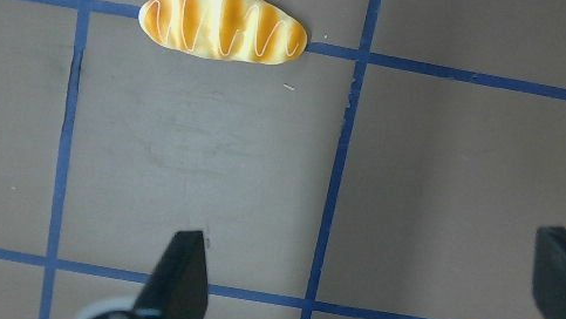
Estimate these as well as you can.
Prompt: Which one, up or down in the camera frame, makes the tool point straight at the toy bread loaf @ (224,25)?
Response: up

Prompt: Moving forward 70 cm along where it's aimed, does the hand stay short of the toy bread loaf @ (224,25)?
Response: no

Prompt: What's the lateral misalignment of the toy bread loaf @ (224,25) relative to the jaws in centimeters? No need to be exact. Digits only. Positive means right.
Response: -10

